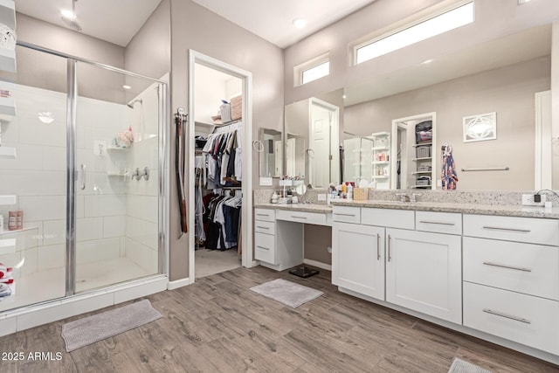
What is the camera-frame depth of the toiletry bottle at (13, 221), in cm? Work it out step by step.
Edge pixels: (12, 210), (12, 230)
Actual span across the view: about 17.9 cm
Span in pixels = 230 - 210 = 20 px
Focal length: about 270 px
Depth = focal length * actual span / span in pixels = 270 * 17.9 / 20 = 241.7 cm
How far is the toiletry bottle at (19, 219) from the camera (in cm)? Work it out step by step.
Edge pixels: (19, 209), (19, 229)
Actual span across the view: about 18.6 cm
Span in pixels = 229 - 209 = 20 px
Depth = focal length * actual span / span in pixels = 270 * 18.6 / 20 = 251.1 cm
